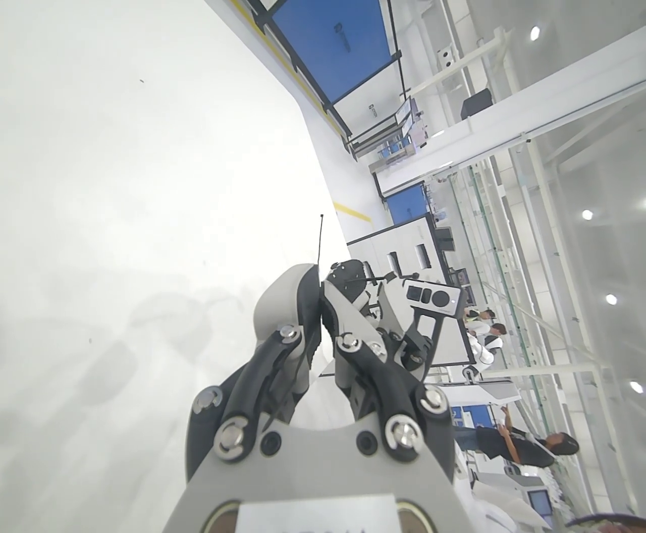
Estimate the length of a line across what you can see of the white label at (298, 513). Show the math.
True size ≈ 3.3 cm
Opposite edges: (238, 513), (396, 513)
Size in the image = 396 − 238 = 158 px
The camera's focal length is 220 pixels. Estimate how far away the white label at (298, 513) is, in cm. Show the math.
Distance from the camera = focal length × true size ÷ size in the image = 220 × 3.3 ÷ 158 = 4.6 cm
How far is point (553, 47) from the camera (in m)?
2.539
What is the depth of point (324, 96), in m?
2.247
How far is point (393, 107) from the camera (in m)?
2.594
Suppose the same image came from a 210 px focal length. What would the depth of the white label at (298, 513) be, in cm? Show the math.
Distance from the camera = focal length × true size ÷ size in the image = 210 × 3.3 ÷ 158 = 4.4 cm
